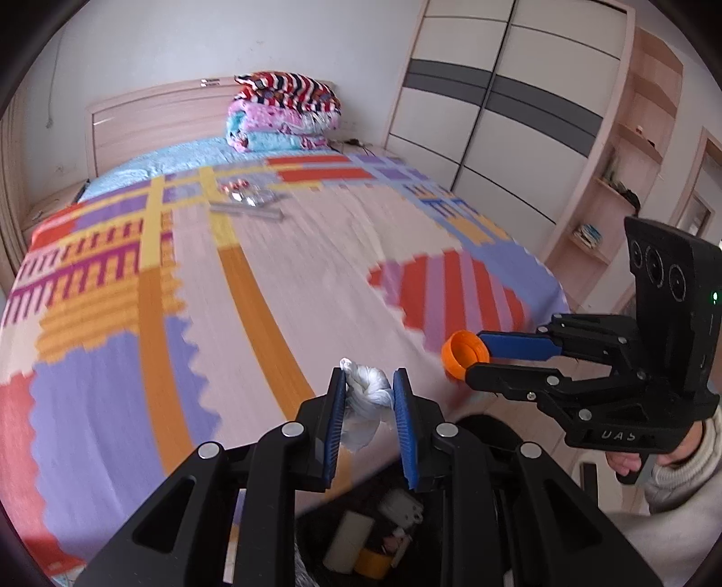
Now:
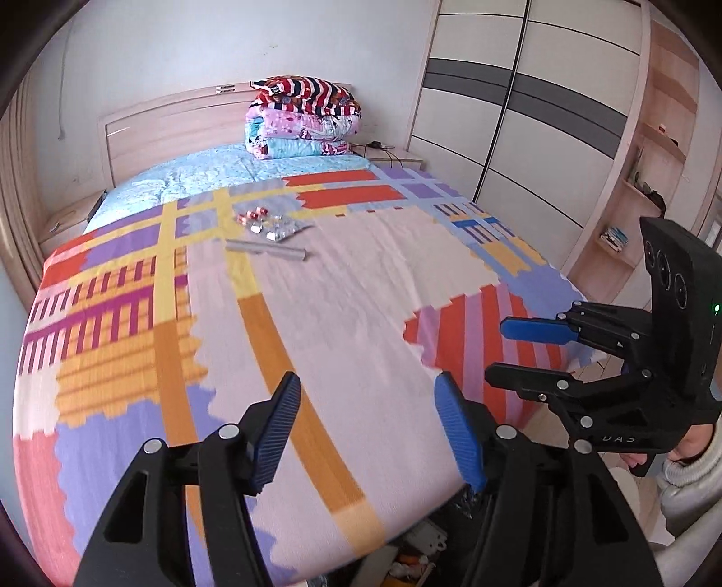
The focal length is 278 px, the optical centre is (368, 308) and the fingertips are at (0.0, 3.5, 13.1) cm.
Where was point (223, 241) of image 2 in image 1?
[207, 205]
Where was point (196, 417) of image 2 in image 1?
[170, 343]
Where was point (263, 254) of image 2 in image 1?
[243, 216]
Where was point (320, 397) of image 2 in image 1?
[289, 327]
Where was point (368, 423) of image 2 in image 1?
[333, 350]
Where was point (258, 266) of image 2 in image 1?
[238, 224]
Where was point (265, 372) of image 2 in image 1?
[240, 306]
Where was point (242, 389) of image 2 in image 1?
[217, 320]
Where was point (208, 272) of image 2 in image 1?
[192, 229]
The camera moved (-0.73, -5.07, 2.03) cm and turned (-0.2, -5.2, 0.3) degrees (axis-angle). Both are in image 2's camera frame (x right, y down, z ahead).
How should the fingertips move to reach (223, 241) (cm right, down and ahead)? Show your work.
In image 1: (207, 205)
Lens distortion: too large to triangulate
Depth by eye ≈ 29.3 cm
Right of the camera ≈ -17.4 cm
Down from the camera ≈ -8.1 cm
From the fingertips = (right, down, depth) - fingertips = (-17.4, -8.1, 29.3) - (0.0, 3.5, 13.1) = (-17.4, -11.6, 16.2) cm
Between the fingers? no
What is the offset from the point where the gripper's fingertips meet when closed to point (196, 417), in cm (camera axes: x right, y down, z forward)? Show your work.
In image 1: (170, 343)
Lens distortion: too large to triangulate
Depth by eye ≈ 15.9 cm
Right of the camera ≈ -12.3 cm
Down from the camera ≈ 7.8 cm
From the fingertips = (right, down, depth) - fingertips = (-12.3, 7.8, 15.9) - (0.0, 3.5, 13.1) = (-12.3, 4.3, 2.8) cm
Between the fingers? no
